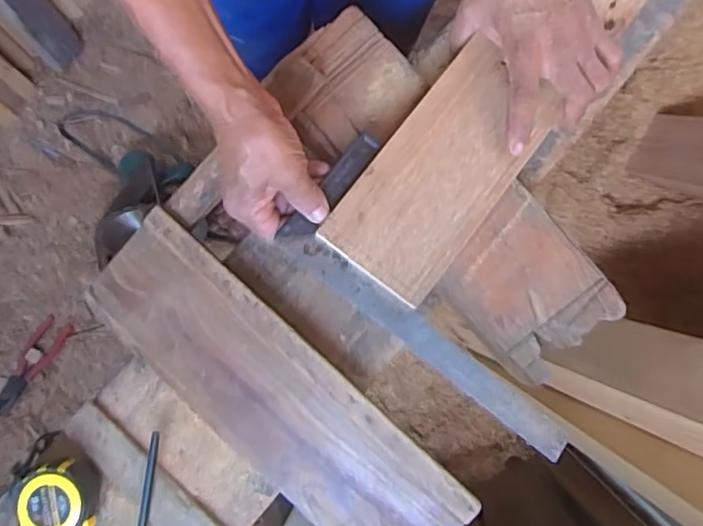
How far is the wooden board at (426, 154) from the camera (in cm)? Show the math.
Edges: (547, 83), (386, 290)
True span ≈ 22.6 cm
Apparent span = √((547 - 386)² + (290 - 83)²) = 262 px
Focal length ≈ 580 px
Depth = focal length · true span / apparent span = 580 · 22.6 / 262 = 50.0 cm
